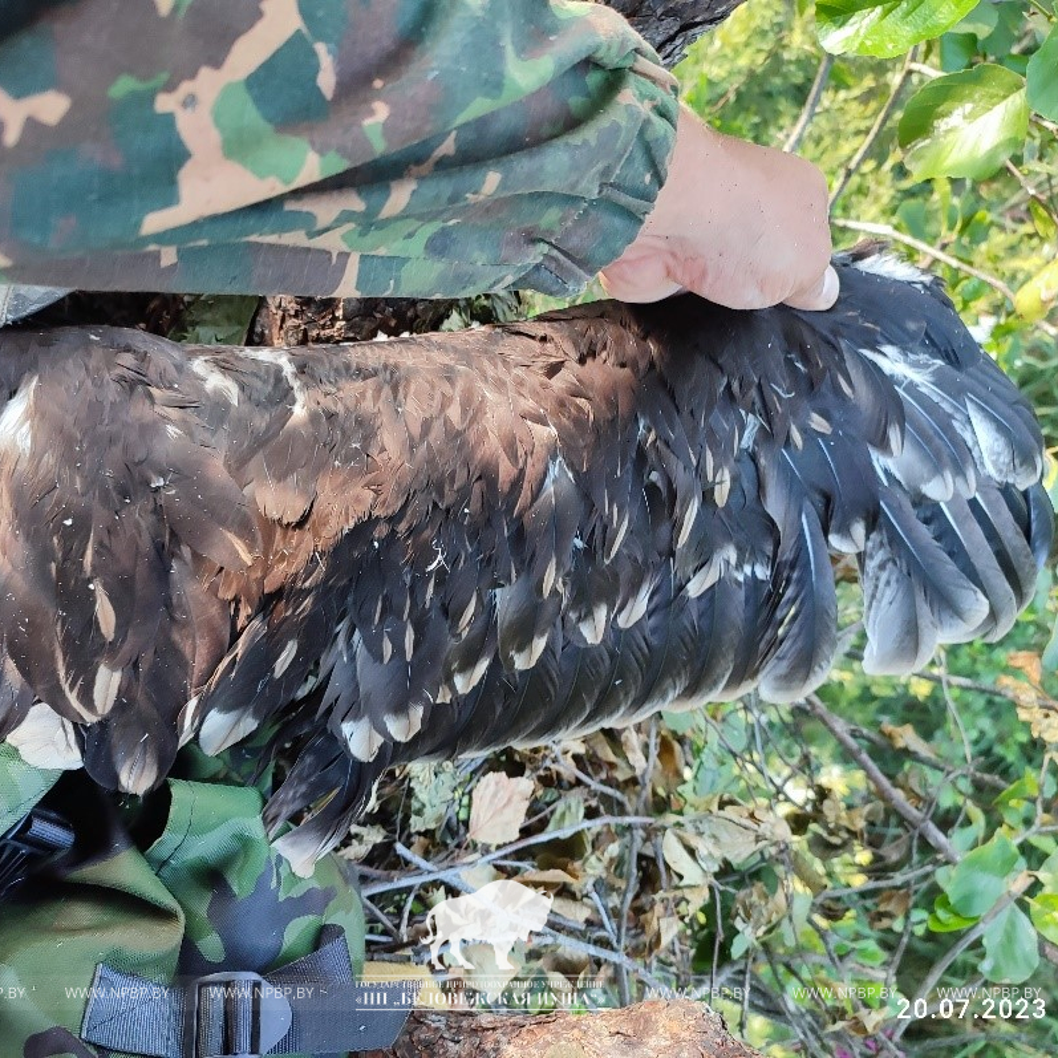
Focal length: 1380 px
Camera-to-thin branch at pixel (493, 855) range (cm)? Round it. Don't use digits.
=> Seventy-six centimetres
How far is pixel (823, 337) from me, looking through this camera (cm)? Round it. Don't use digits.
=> Fifty-nine centimetres
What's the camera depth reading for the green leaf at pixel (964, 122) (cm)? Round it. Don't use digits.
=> Sixty-two centimetres
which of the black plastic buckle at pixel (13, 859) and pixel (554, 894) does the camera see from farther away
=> Pixel (554, 894)
